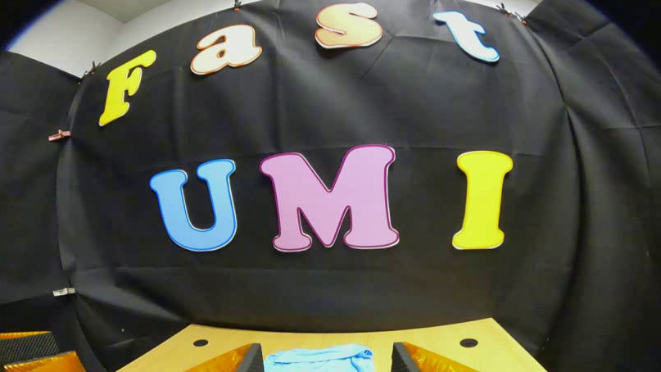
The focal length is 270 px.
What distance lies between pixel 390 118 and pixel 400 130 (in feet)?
0.148

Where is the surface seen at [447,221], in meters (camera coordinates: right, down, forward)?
(0.320, 0.100, 0.662)

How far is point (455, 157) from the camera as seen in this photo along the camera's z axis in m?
0.656

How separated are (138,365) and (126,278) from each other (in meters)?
0.348

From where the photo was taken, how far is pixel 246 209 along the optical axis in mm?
724

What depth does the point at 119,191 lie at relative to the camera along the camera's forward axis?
672 millimetres

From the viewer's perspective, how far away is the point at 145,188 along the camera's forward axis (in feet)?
2.312

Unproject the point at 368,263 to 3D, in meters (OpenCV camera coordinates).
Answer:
(0.106, 0.239, 0.688)

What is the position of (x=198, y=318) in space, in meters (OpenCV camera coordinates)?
(-0.480, 0.518, 0.744)

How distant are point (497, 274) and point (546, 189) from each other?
0.342 m

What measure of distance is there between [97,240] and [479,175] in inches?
48.22

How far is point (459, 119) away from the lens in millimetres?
654

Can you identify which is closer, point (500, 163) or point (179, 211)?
point (500, 163)

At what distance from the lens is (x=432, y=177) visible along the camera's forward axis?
2.171 ft

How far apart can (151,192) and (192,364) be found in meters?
0.616

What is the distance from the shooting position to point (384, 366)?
1.636 ft

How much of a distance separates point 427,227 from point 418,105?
37.7cm

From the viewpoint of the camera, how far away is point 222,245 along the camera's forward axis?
729 mm

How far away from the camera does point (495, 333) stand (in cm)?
55.5
